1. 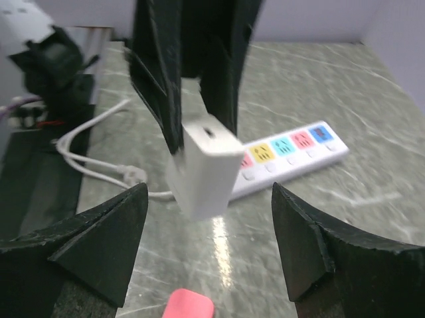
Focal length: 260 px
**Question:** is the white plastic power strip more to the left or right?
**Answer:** Right

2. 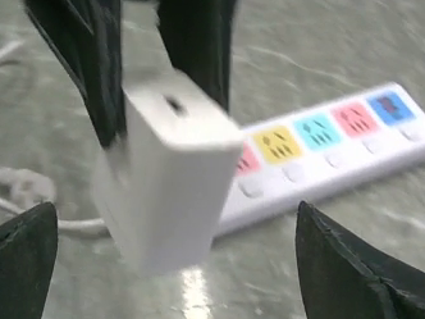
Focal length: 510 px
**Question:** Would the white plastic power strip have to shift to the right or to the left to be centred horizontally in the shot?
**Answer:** Left

